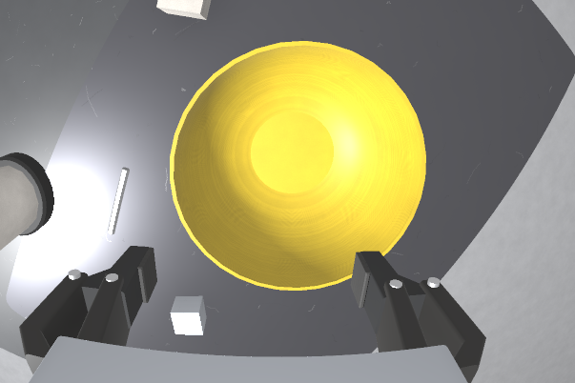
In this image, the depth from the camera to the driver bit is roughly 33.7 centimeters.
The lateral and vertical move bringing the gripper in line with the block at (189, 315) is 6.7 centimeters to the left and 15.9 centimeters down.
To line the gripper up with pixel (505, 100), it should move 26.0 centimeters to the right and 6.4 centimeters up.
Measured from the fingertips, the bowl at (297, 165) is 19.2 centimeters away.
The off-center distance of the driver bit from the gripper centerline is 13.4 centimeters to the left.
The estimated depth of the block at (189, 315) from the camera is 34.6 centimeters.
